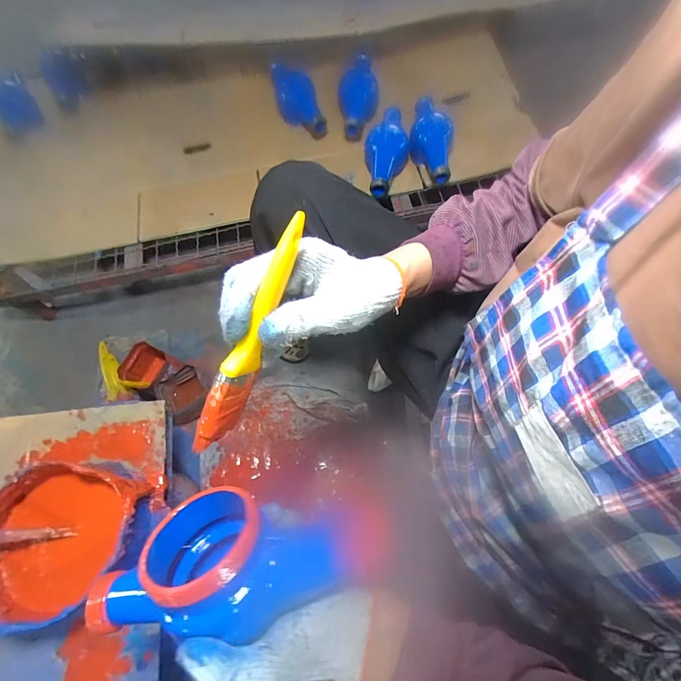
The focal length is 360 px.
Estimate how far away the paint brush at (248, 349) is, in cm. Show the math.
Edge pixels: (304, 212), (200, 452)
True span parallel to the image plane ≈ 18.0 cm
Span in pixels = sqrt((304 - 200)^2 + (452 - 212)^2) = 262 px
Depth = focal length * true span / span in pixels = 360 * 18.0 / 262 = 24.7 cm
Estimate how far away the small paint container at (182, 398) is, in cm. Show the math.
Edge pixels: (170, 375), (197, 419)
True span parallel to the image plane ≈ 10.5 cm
Span in pixels = sqrt((197 - 170)^2 + (419 - 375)^2) = 52 px
Depth = focal length * true span / span in pixels = 360 * 10.5 / 52 = 72.7 cm
